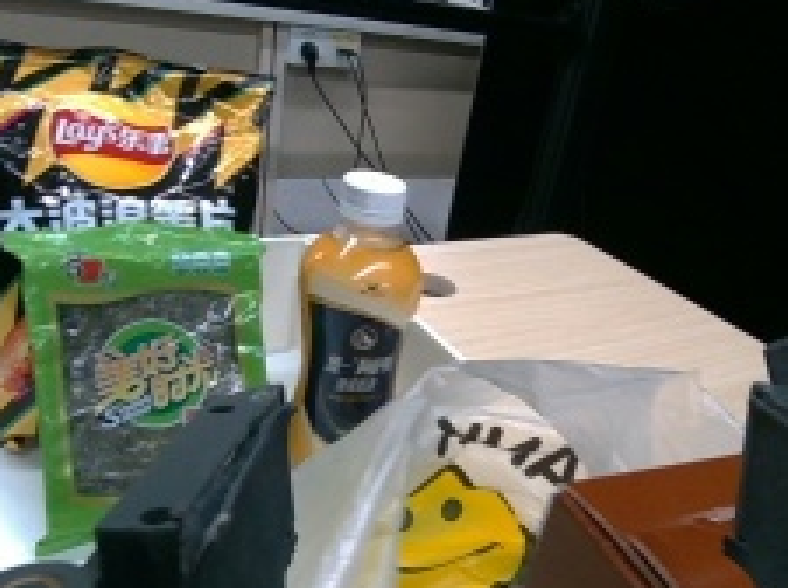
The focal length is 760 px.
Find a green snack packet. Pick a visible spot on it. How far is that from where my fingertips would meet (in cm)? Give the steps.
Where the fingertips would meet: pixel (517, 432), depth: about 11.4 cm
Green snack packet: pixel (141, 288), depth: about 34.7 cm
Ahead = object depth - fingertip depth = 34.7 - 11.4 = 23.3 cm
Right of the fingertips: about -15.2 cm
Down from the fingertips: about -5.0 cm
Straight-line distance = sqrt(ahead^2 + right^2 + down^2) = sqrt(23.3^2 + (-15.2)^2 + (-5.0)^2) = 28.3 cm
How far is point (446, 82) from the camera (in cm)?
187.9
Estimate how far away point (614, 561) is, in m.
0.13
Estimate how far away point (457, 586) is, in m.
0.35
